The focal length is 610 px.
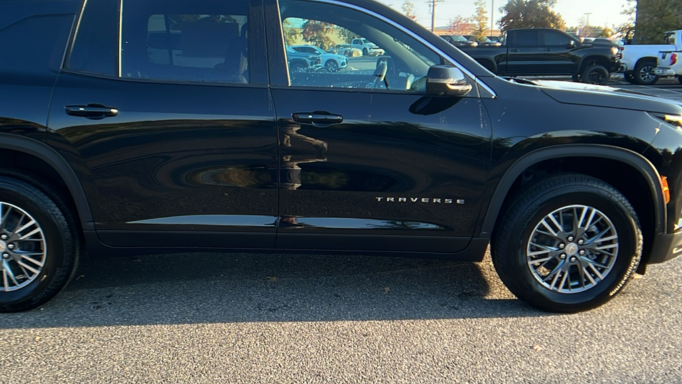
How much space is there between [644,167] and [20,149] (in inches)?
141

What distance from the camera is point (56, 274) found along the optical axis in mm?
3450

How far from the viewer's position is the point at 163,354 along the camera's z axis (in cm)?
308

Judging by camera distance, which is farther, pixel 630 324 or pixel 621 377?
pixel 630 324

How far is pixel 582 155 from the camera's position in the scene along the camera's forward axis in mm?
3696

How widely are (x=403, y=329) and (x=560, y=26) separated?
67.4 metres

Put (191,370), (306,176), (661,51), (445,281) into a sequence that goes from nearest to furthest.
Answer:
(191,370), (306,176), (445,281), (661,51)

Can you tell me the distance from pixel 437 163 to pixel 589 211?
0.96 meters

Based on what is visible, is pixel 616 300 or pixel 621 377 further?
pixel 616 300

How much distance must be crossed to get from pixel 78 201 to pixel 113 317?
717mm

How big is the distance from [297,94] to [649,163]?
6.78ft

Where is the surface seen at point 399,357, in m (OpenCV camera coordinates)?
(0.29, 0.85, 3.22)

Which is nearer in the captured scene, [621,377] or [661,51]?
[621,377]

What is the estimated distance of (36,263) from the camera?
343 cm

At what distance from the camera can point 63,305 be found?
3605 mm

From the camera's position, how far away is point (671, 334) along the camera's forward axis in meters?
3.64

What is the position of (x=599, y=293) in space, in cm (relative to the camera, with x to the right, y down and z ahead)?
(152, 60, 386)

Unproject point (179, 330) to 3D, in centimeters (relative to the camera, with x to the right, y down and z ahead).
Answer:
(-91, 78, 336)

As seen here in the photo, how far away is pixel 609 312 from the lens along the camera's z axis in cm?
391

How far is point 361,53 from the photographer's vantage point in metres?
3.67

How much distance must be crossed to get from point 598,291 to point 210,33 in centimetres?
278

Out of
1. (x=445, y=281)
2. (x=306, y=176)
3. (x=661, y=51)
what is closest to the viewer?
(x=306, y=176)

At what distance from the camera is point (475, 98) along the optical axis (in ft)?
11.8
